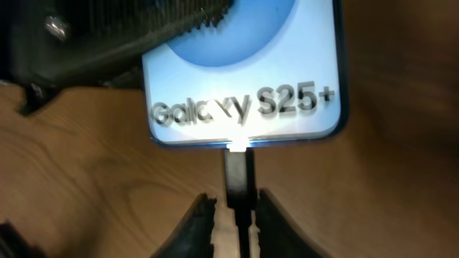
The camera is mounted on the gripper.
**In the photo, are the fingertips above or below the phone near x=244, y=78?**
Below.

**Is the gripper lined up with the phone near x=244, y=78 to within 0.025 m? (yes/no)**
No.

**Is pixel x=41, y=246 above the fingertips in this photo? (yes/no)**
No.

